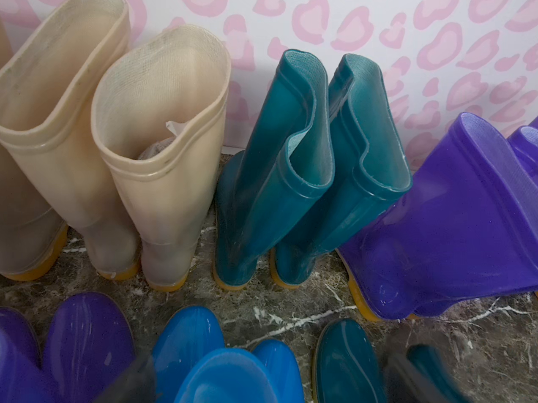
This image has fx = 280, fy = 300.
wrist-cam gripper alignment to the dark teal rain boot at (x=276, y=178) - Right 1 centimeter, up 1 centimeter.
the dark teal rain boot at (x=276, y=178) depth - 21 centimeters.
